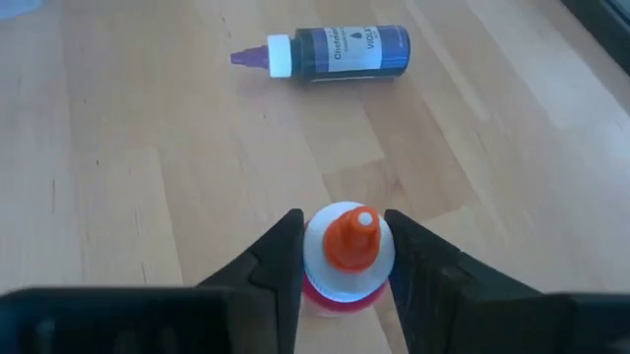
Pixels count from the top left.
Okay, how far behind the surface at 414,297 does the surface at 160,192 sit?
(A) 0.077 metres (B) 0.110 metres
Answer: B
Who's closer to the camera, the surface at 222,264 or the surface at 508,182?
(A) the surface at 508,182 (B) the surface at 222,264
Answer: B
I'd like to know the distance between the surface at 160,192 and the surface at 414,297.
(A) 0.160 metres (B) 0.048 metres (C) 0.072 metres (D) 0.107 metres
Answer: A
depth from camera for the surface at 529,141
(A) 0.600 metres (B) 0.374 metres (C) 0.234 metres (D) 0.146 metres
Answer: C
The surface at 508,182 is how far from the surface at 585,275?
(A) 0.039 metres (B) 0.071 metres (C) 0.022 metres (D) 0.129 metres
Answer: B
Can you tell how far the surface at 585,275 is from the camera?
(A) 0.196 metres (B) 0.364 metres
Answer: A
